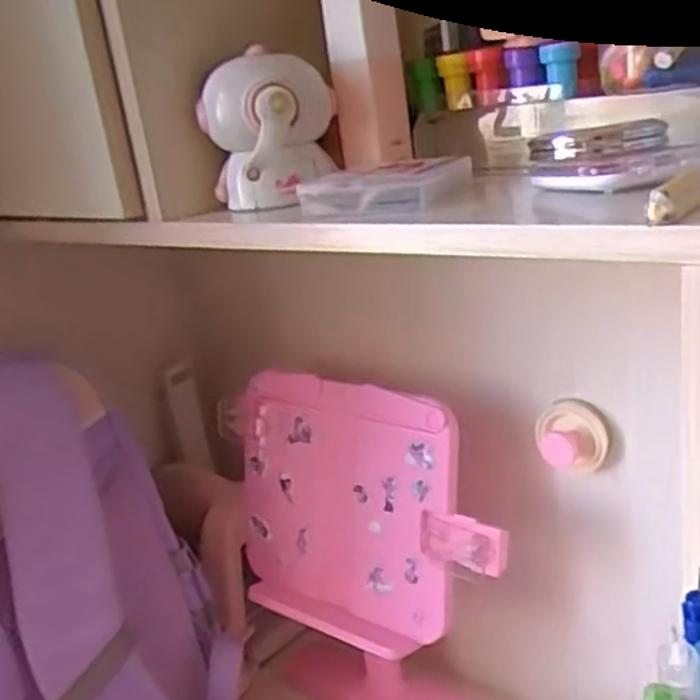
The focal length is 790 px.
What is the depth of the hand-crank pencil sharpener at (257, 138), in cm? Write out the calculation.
Endpoints: (257, 44), (257, 210)
Actual size ~ 9.9 cm
Size in the image = 210 - 44 = 166 px
Distance = focal length * actual size / size in the image = 790 * 9.9 / 166 = 47.1 cm
